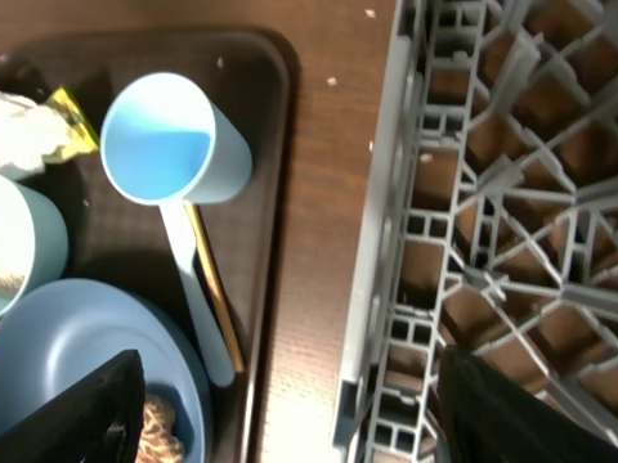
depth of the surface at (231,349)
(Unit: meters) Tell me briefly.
Roughly 0.30 metres from the viewpoint.

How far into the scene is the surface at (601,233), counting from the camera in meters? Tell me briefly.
0.25 metres or so.

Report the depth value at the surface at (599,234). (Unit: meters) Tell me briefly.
About 0.25 metres.

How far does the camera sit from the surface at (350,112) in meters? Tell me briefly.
Maybe 0.30 metres.

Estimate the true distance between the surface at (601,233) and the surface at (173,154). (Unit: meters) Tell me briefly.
It comes to 0.27 metres.

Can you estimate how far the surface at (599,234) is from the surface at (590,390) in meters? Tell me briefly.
Estimated: 0.09 metres.

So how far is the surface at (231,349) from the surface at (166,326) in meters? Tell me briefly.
About 0.05 metres apart.

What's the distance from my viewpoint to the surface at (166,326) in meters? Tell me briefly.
The depth is 0.28 metres.

